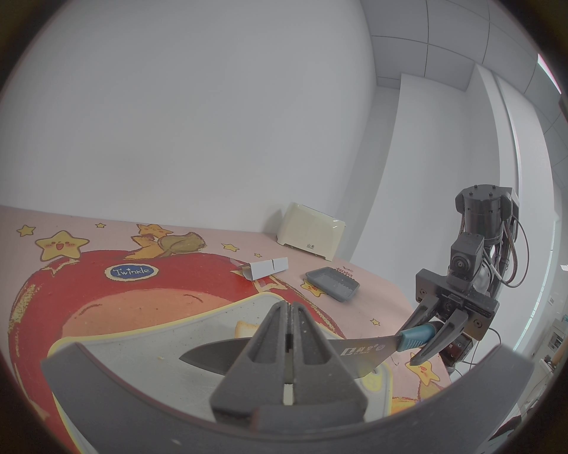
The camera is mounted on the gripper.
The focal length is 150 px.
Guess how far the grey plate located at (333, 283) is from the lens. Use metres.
The depth is 0.358 m.
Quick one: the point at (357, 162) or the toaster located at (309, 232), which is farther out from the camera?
That's the point at (357, 162).
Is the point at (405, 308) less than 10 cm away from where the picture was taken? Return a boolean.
False
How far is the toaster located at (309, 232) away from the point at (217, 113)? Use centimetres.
It comes to 46.6 cm.
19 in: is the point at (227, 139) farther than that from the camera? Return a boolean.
False
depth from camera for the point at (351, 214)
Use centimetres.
143.1 cm or so.
